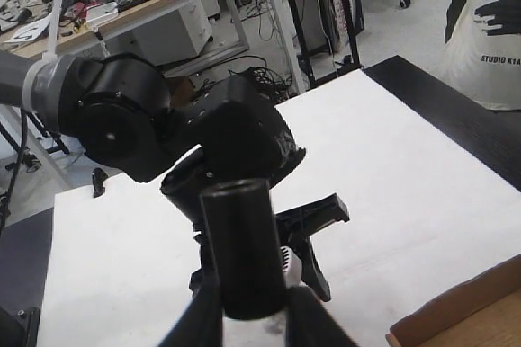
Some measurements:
Operator: What's the minimum gripper opening that fits around the black sleeve? Use a full sentence.
Robot: To grasp the black sleeve, the gripper must open about 1.7 centimeters.
Operator: Please estimate the real-world length of the black sleeve, taking its longest visible dimension. Use a full sentence.
Robot: Along its longest axis, the black sleeve measures 3.5 centimeters.
